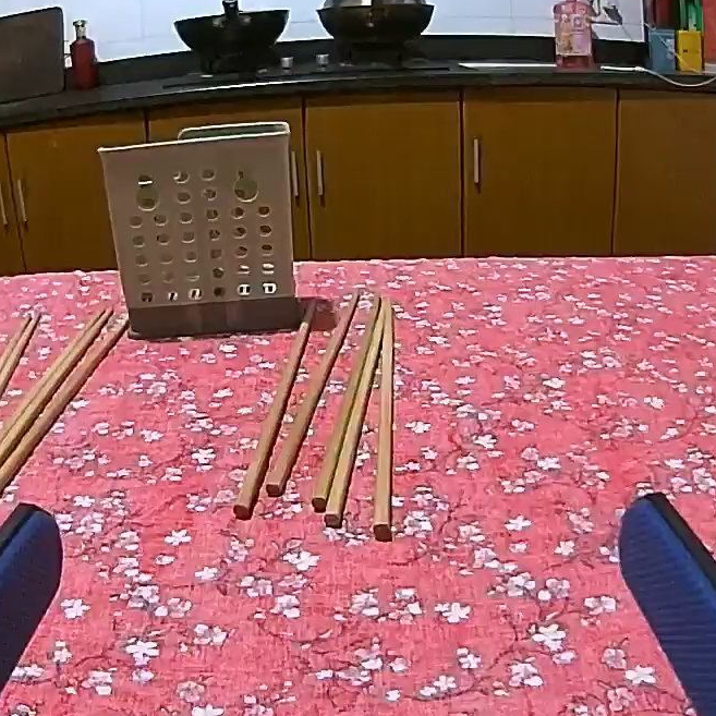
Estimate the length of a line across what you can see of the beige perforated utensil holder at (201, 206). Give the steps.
Actual size: about 12.5 cm
Edges: (113, 237), (290, 224)
Size in pixels = sqrt((290 - 113)^2 + (237 - 224)^2) = 177 px
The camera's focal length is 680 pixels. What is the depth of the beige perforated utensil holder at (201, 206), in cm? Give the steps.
Depth = focal length * actual size / size in pixels = 680 * 12.5 / 177 = 48.0 cm
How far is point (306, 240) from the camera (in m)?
1.629
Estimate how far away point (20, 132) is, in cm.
148.4
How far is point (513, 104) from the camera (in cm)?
152.5
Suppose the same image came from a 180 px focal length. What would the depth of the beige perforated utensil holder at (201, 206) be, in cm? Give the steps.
Depth = focal length * actual size / size in pixels = 180 * 12.5 / 177 = 12.7 cm
